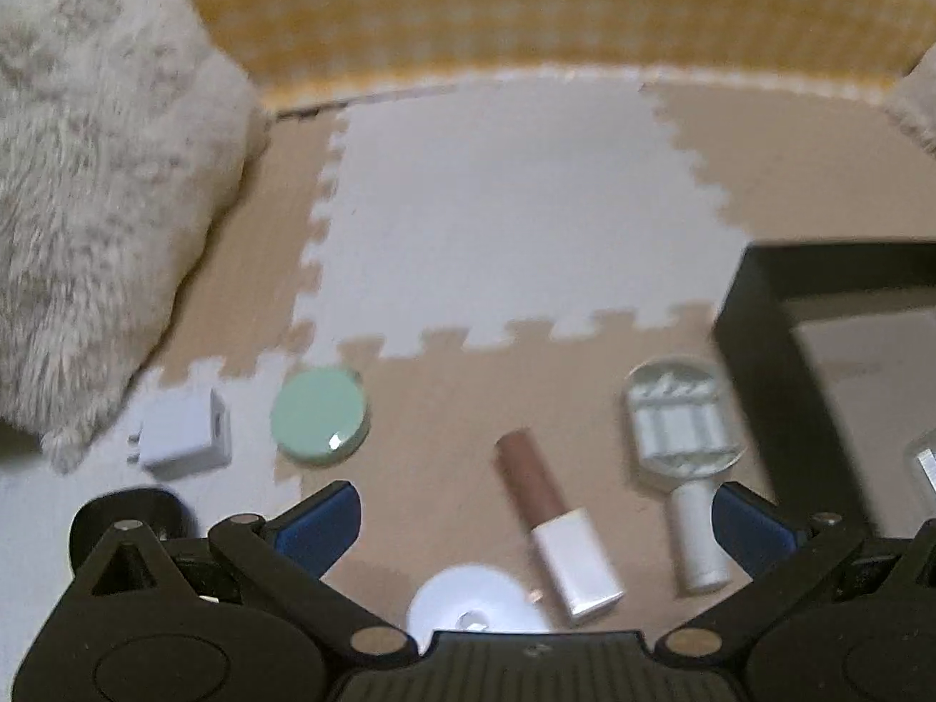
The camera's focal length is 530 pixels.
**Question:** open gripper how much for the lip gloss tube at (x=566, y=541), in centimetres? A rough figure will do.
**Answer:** around 2 cm

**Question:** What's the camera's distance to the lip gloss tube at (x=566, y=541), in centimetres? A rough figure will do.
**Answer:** around 20 cm

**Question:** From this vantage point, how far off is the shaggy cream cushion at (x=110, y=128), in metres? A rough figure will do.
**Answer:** around 0.21 m

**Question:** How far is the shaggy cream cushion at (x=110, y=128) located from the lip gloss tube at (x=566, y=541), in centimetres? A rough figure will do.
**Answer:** around 33 cm

